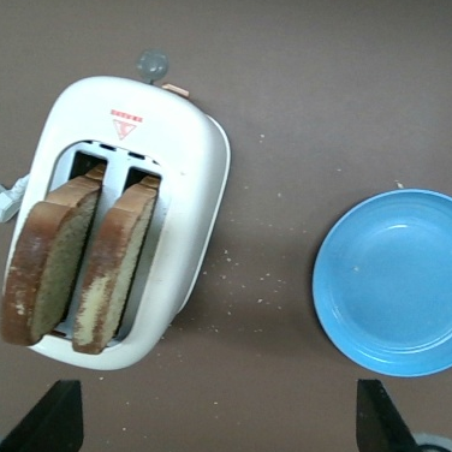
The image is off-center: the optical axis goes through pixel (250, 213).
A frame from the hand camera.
Quick one: the bread slice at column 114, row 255 relative to the gripper fingertips, in millimeters, axes x right, y down, z forward?
[-67, -38, 102]
